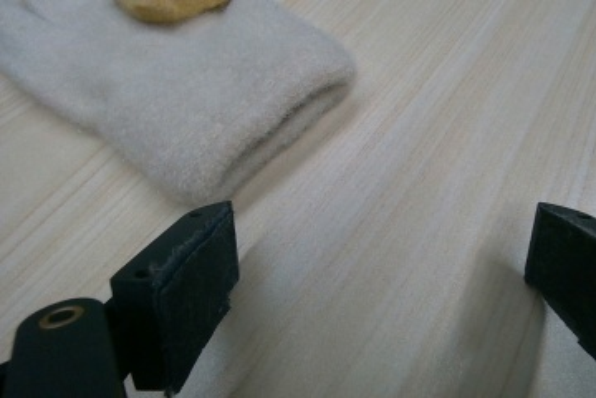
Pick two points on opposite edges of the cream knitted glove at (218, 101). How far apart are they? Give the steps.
True size: about 10.8 cm
Edges: (42, 101), (336, 101)
Size in the image = 336 - 42 = 294 px
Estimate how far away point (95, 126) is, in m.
0.125
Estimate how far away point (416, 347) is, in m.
0.094
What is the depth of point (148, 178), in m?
0.117
